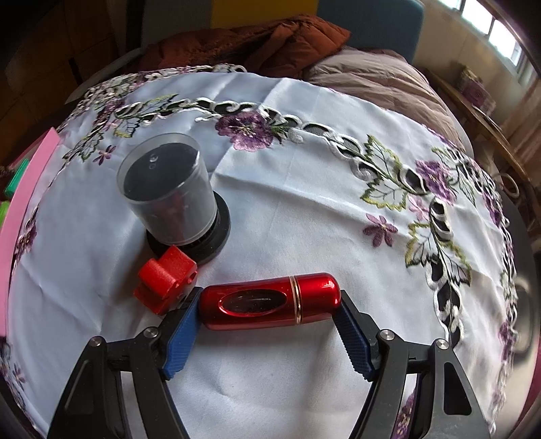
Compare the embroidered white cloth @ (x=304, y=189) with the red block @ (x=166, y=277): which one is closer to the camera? The red block.
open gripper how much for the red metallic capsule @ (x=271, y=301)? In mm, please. Approximately 24 millimetres.
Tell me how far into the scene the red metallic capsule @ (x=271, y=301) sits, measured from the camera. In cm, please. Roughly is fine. 10 centimetres.
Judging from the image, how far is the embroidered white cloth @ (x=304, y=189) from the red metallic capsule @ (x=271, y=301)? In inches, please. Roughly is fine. It's about 3 inches.
